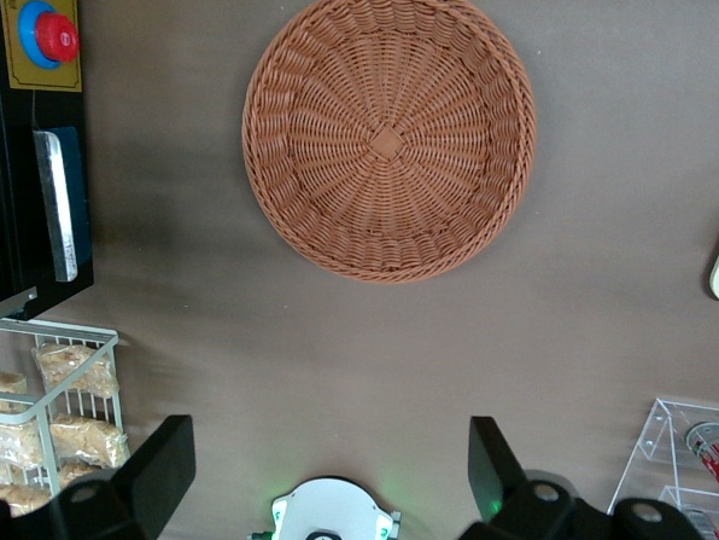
the surface at (255, 379) depth value	65.7 cm
which farther the surface at (272, 483) vs the surface at (332, 340)	the surface at (272, 483)
line length the surface at (559, 458) to the surface at (255, 379)	44.3 cm
Euclidean the surface at (443, 114)–the surface at (332, 340)	31.2 cm
